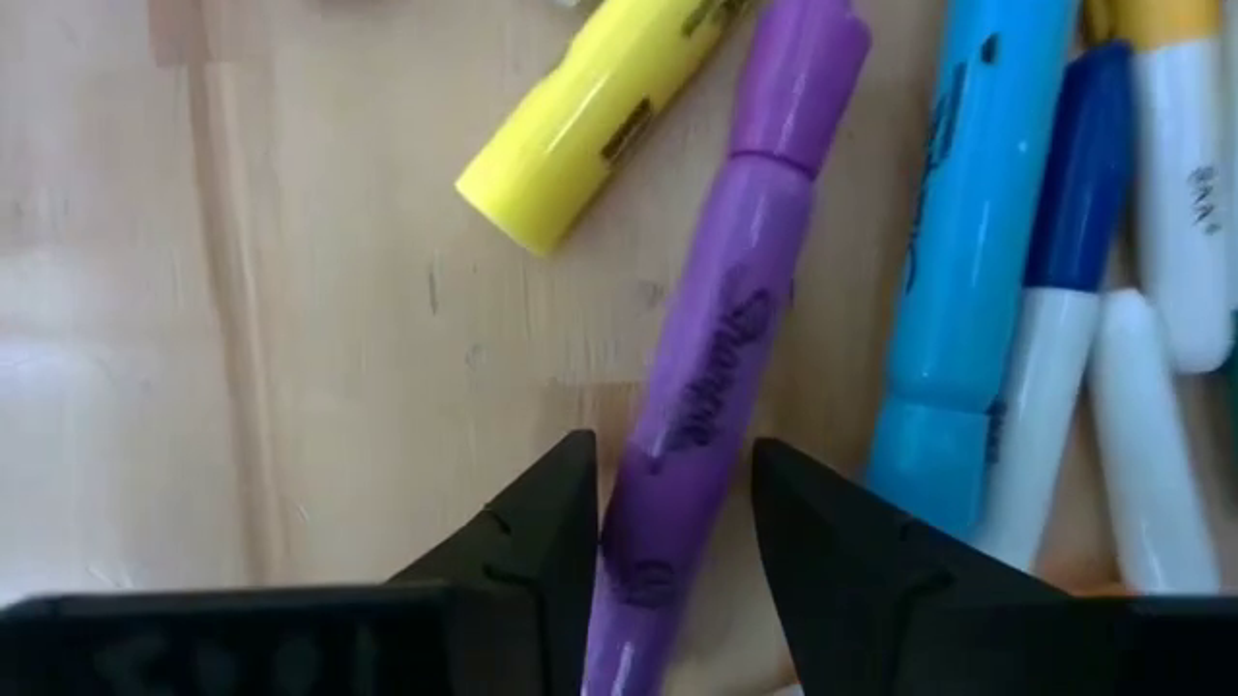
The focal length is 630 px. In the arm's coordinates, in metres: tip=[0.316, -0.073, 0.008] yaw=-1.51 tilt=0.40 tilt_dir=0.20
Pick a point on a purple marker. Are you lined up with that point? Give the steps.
Purple marker: at (707, 368)
Going straight down, the gripper lands at: (682, 462)
Offset right in the image ≈ 0.003 m
Offset up in the image ≈ 0.016 m
Image right, in the arm's axes = (cos(yaw), sin(yaw)) = (cos(-1.51), sin(-1.51)) = (0.061, -0.998)
Image up, in the arm's axes = (-sin(yaw), cos(yaw)) = (0.998, 0.061)
Move = offset right × image right + offset up × image up = 0.003 × (0.061, -0.998) + 0.016 × (0.998, 0.061) = (0.016, -0.002) m
Goal = tip + move = (0.316, -0.073) + (0.016, -0.002) = (0.332, -0.075) m
Length of the move = √(0.016² + (-0.002)²) = 0.016 m
Lined up (within 0.02 m)? 0.016 < 0.02, so yes
